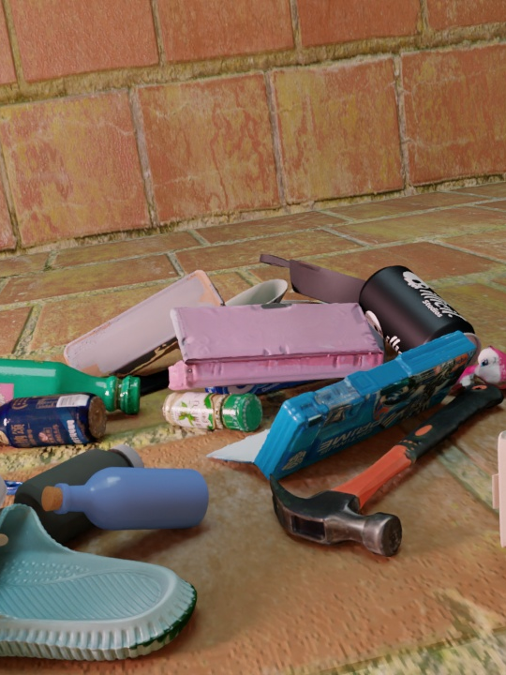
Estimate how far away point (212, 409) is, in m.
0.901
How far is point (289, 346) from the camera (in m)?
0.917
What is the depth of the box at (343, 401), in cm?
84.6
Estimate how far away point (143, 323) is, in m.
1.084
